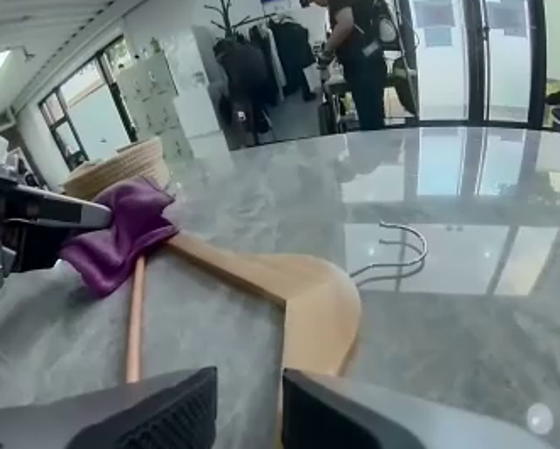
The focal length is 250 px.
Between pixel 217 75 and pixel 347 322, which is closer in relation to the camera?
pixel 347 322

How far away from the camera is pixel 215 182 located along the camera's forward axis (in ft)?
1.388

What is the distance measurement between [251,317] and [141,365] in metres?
0.081

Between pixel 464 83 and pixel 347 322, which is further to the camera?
pixel 464 83

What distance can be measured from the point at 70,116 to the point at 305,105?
4.755 meters

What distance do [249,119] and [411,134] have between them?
7.171 ft

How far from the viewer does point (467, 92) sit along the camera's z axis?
254.0 centimetres

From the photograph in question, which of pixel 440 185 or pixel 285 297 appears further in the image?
pixel 440 185

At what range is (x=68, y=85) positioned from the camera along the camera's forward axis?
3715 millimetres

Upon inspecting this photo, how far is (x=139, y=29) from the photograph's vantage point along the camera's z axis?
2770 millimetres

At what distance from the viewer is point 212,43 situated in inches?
103.52

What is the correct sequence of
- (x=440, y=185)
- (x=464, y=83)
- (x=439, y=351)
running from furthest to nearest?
(x=464, y=83), (x=440, y=185), (x=439, y=351)

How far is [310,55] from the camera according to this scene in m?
2.426

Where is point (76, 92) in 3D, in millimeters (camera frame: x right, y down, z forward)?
(-3783, -2641, 3762)

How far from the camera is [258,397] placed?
0.382 ft

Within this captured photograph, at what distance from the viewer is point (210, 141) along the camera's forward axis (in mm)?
2907

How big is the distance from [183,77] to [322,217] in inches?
122.62

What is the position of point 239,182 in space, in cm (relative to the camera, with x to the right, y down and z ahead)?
(-6.3, -6.7, 39.7)

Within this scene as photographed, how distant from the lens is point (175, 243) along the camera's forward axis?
0.250m

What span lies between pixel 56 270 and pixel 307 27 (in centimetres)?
297.9

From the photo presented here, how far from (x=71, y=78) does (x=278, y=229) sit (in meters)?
5.881

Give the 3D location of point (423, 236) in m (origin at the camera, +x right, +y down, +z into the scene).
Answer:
(0.122, 0.009, 0.206)

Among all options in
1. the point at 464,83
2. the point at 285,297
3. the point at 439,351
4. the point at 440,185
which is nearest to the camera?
the point at 439,351
